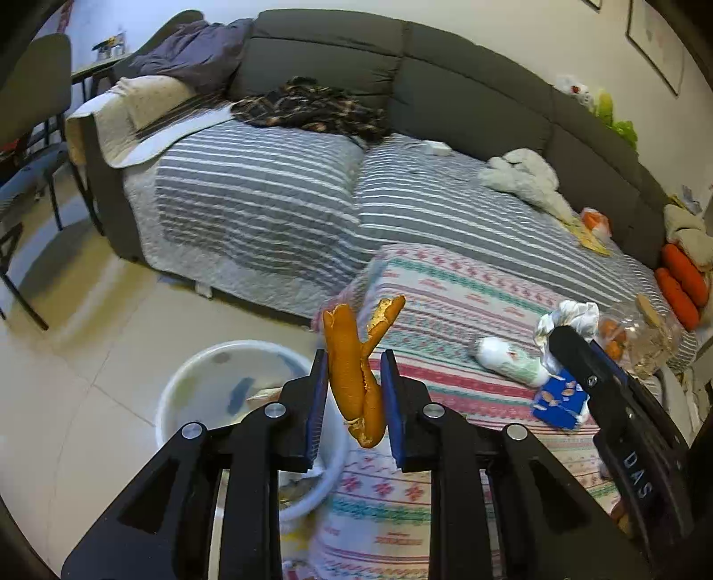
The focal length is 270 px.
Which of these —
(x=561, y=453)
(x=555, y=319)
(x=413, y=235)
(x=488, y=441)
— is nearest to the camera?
(x=488, y=441)

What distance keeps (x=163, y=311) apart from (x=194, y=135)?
17.37 inches

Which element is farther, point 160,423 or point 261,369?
point 261,369

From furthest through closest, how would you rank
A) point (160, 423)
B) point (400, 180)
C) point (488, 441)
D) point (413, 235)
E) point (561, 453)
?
point (400, 180) → point (413, 235) → point (561, 453) → point (160, 423) → point (488, 441)

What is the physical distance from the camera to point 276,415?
0.077 meters

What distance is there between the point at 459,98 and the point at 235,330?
3.092ft

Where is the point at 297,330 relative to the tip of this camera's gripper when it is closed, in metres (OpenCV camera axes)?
(-0.141, 0.059, 0.519)

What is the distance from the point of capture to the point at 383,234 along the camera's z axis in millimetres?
430

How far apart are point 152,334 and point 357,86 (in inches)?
35.65

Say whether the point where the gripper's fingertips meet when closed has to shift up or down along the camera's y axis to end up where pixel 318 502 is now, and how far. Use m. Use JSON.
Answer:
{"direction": "down", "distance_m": 0.141}

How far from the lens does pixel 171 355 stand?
525 millimetres

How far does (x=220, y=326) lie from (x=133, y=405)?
0.993 feet

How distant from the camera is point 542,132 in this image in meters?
0.677

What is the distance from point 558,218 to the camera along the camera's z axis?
551 mm

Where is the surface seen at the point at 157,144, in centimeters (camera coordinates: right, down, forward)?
(-42.4, -31.2, 40.6)

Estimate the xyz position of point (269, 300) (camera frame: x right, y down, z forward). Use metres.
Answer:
(-0.192, 0.018, 0.586)

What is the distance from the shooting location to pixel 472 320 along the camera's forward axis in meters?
0.347

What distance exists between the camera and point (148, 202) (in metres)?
0.445

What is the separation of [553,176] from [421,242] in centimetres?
58.2

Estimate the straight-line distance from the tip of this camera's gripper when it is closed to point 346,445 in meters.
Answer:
0.136

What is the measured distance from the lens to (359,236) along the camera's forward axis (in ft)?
1.415

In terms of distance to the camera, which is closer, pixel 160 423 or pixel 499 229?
pixel 160 423

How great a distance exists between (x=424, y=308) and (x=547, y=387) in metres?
0.198

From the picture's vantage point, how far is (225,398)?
0.318m

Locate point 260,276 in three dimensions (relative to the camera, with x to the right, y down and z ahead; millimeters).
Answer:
(-194, -31, 534)

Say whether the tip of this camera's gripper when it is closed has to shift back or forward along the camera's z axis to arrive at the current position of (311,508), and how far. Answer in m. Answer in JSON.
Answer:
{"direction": "forward", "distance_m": 0.043}

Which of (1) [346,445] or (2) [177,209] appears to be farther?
(2) [177,209]
